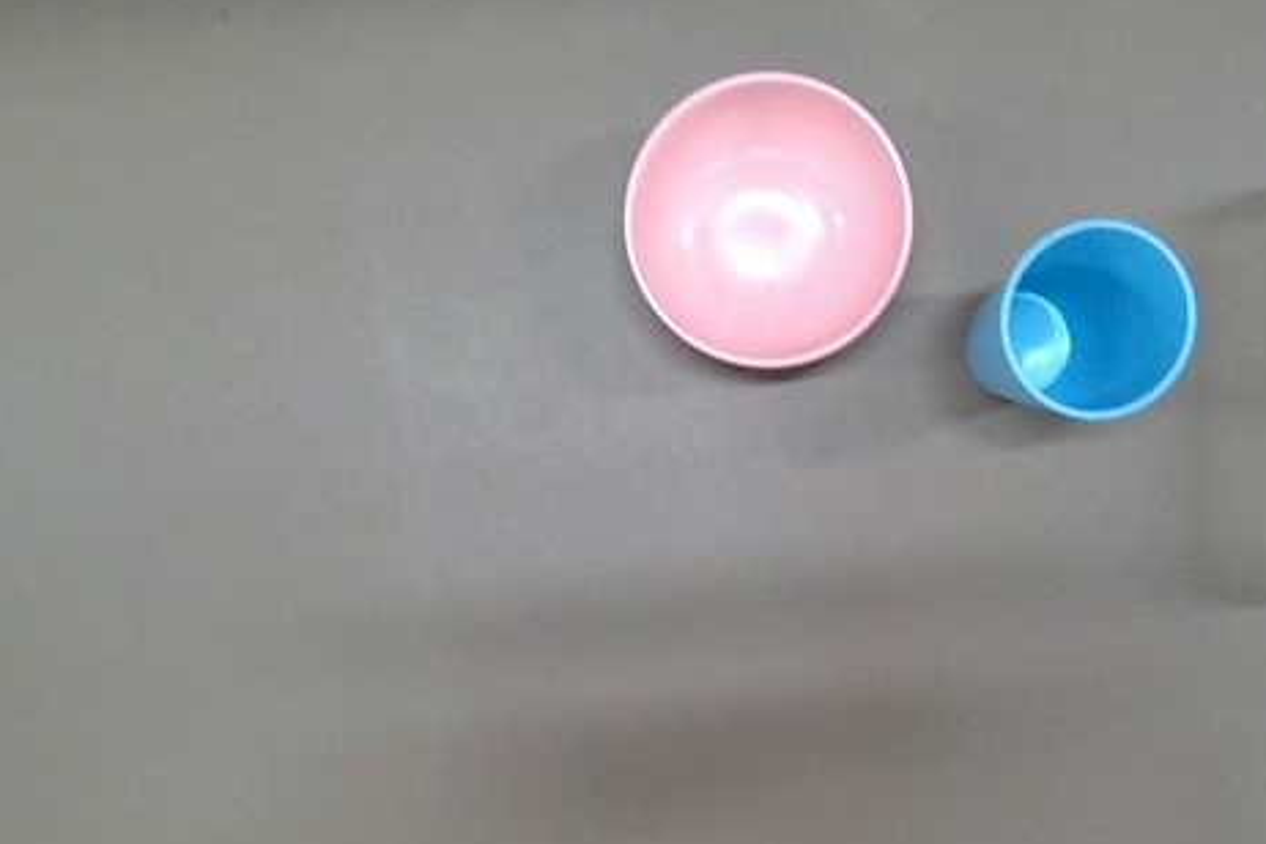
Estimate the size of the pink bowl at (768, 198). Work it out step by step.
Physical span ≈ 13.6 cm
Edge pixels: (768, 75), (768, 368)
Apparent span = 368 - 75 = 293 px
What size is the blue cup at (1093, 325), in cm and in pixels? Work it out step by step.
Physical span ≈ 8.6 cm
Edge pixels: (1027, 405), (1163, 243)
Apparent span = sqrt((1163 - 1027)^2 + (405 - 243)^2) = 212 px
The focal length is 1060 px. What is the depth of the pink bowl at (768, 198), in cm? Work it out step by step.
Depth = focal length * physical span / apparent span = 1060 * 13.6 / 293 = 49.2 cm
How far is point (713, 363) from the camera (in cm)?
55.4
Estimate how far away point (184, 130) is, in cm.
54.5
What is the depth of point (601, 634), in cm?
56.8
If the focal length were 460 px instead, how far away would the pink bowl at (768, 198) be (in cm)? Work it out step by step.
Depth = focal length * physical span / apparent span = 460 * 13.6 / 293 = 21.4 cm
